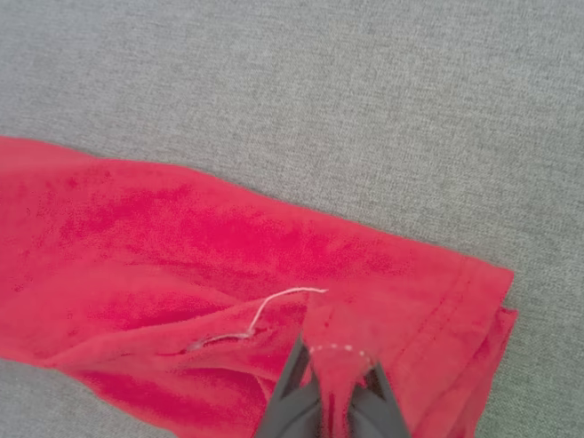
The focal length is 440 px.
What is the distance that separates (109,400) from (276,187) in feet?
0.363

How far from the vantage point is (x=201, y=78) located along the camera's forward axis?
22.7 centimetres

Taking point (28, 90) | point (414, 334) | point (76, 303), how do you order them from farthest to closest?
1. point (28, 90)
2. point (76, 303)
3. point (414, 334)

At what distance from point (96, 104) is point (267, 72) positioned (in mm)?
94

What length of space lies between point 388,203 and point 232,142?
79mm

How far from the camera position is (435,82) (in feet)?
0.635

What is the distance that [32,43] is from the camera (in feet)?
0.897

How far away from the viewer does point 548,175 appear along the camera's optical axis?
16.8cm

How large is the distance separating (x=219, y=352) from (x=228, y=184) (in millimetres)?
68

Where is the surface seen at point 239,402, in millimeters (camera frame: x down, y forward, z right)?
(67, 155, -19)

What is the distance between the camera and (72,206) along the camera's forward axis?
0.195 meters

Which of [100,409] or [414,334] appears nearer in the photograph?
[414,334]

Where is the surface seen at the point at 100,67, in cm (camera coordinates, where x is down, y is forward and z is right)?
(-8.1, 25.0, -10.3)

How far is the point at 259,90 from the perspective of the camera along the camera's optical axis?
215 mm

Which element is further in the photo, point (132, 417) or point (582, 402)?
point (132, 417)

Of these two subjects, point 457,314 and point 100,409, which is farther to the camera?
point 100,409

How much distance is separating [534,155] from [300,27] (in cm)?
12.8

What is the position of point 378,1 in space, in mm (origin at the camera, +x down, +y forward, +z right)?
(-106, 218, 43)

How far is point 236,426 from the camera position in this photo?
0.154 metres

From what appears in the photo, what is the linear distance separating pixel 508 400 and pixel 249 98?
0.172 m

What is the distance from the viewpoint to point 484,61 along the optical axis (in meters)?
0.192

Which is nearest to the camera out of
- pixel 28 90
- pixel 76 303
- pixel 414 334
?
pixel 414 334

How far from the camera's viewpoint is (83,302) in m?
0.178
